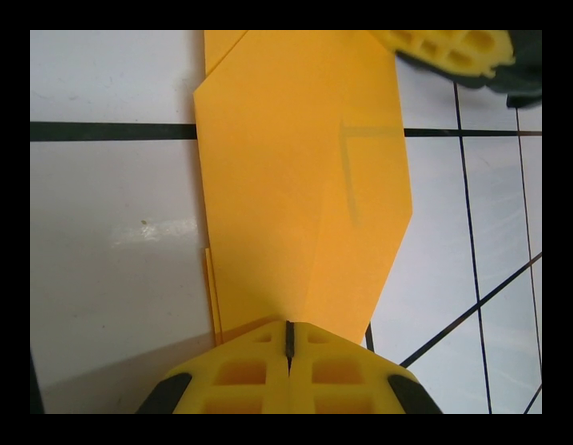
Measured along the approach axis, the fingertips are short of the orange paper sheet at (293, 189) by 26mm.
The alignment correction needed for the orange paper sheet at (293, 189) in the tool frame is 1mm to the right and 37mm up.
